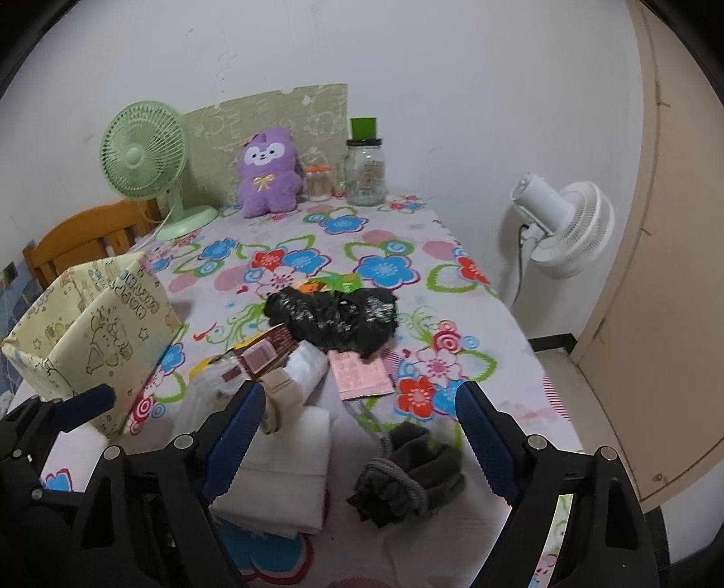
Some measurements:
How much distance separates the camera from pixel (327, 508)? ~13.4 centimeters
22 centimeters: is pixel (241, 124) farther than that from the camera? Reply YES or NO. YES
Pixel (435, 129): more than 25 centimeters from the lens or not? Reply YES or NO. YES
Find the distance between pixel (216, 196) and the camera. ~62.8 centimeters
Distance between pixel (474, 440) and pixel (435, 129) please ~69.8 centimeters
